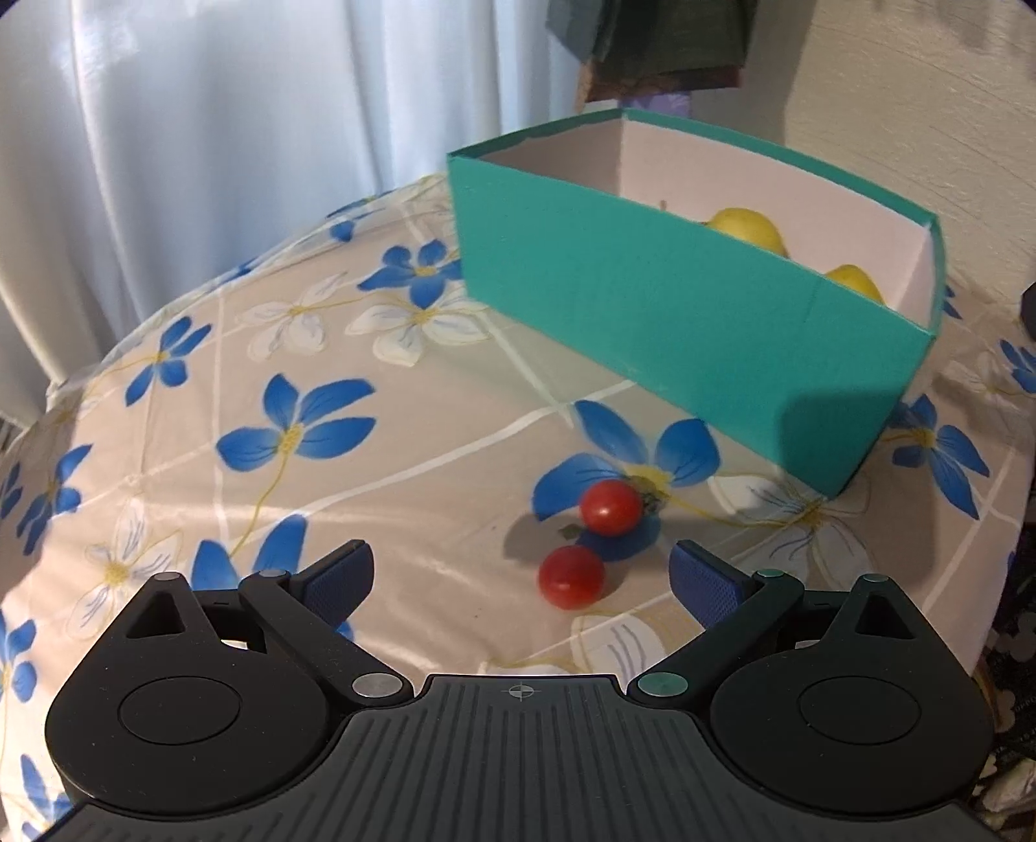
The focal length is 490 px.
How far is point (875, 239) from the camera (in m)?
0.27
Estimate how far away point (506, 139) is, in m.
0.30
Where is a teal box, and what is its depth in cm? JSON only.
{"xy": [581, 235], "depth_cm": 23.8}
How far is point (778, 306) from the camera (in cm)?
18.1
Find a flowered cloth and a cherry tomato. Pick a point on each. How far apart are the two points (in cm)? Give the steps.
Flowered cloth: at (332, 393), depth ≈ 29.2 cm
Cherry tomato: at (574, 571), depth ≈ 18.6 cm
Offset in the image plane ≈ 16.1 cm
Depth offset = 29.2 − 18.6 = 10.6 cm
Total distance = √(offset in the image plane² + depth offset²) = √(16.1² + 10.6²) = 19.3 cm
